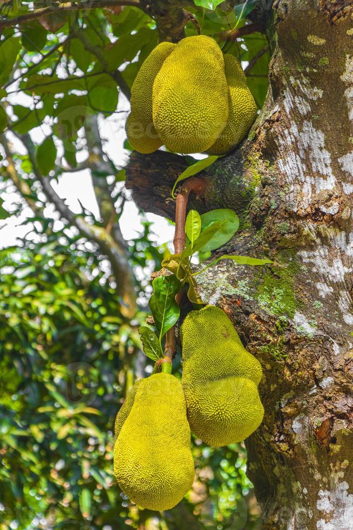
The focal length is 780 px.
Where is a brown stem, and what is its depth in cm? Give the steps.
Location: (180, 243)
Opposite edges: (167, 357), (191, 177)
Apparent span = √((191 − 167)² + (357 − 177)²) = 182 px
Real span ≈ 52.9 cm
Distance from the camera = focal length × real span ÷ apparent span = 780 × 52.9 ÷ 182 = 226.7 cm
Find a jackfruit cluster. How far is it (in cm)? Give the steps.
Location: (218, 379)
Opposite edges: (203, 307), (232, 443)
Apparent span = √((232 − 203)² + (443 − 307)²) = 139 px
Real span ≈ 34.5 cm
Distance from the camera = focal length × real span ÷ apparent span = 780 × 34.5 ÷ 139 = 193.6 cm
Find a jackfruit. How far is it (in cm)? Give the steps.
Location: (154, 444)
Opposite edges: (154, 375), (154, 509)
Apparent span = 509 − 375 = 134 px
Real span ≈ 31.7 cm
Distance from the camera = focal length × real span ÷ apparent span = 780 × 31.7 ÷ 134 = 184.5 cm
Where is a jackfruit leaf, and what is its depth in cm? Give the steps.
Location: (237, 260)
Opposite edges: (193, 273), (272, 261)
Apparent span = √((272 − 193)² + (273 − 261)²) = 80 px
Real span ≈ 21.0 cm
Distance from the camera = focal length × real span ÷ apparent span = 780 × 21.0 ÷ 80 = 204.8 cm
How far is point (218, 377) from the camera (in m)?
1.928
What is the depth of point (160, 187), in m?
2.466
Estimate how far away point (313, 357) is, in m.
2.003
